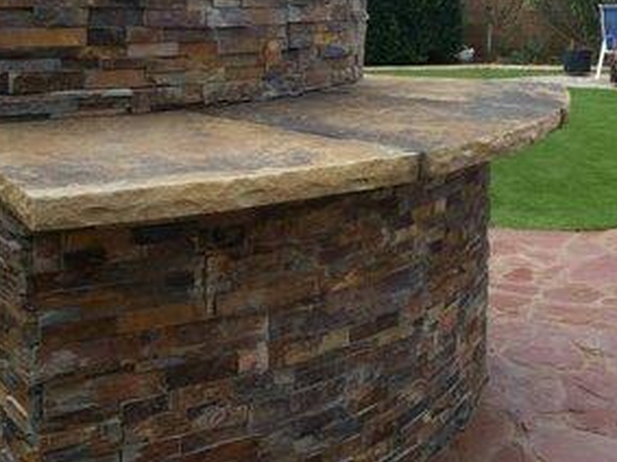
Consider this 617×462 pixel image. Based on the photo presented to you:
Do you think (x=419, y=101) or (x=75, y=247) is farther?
(x=419, y=101)

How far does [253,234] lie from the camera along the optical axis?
2.45 m

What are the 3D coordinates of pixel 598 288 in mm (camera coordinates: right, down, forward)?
(1432, 289, 4898)

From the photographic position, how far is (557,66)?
15.9 m

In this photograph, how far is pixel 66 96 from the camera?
2.77 meters

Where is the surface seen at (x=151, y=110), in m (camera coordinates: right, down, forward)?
(-0.44, -0.34, 2.91)

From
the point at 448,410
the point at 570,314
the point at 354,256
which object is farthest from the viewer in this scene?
the point at 570,314

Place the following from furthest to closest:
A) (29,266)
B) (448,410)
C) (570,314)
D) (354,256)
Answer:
(570,314) > (448,410) > (354,256) > (29,266)

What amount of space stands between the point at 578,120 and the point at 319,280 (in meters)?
7.86

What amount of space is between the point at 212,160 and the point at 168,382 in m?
0.56

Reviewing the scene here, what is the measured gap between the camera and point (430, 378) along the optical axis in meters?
3.12

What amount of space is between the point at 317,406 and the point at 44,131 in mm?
997

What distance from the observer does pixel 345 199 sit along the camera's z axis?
2.61 m

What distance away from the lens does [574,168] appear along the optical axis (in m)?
7.69

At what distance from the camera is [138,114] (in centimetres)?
287

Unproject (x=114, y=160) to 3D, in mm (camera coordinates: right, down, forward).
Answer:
(-416, -154, 2239)

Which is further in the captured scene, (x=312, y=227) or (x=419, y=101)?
(x=419, y=101)

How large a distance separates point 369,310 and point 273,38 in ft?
3.13

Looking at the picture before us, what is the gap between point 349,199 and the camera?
2.63m

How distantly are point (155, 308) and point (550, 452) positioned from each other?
1.53m

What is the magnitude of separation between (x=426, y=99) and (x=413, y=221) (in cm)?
83

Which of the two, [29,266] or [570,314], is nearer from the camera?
[29,266]

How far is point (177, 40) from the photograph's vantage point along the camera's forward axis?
2.88 meters
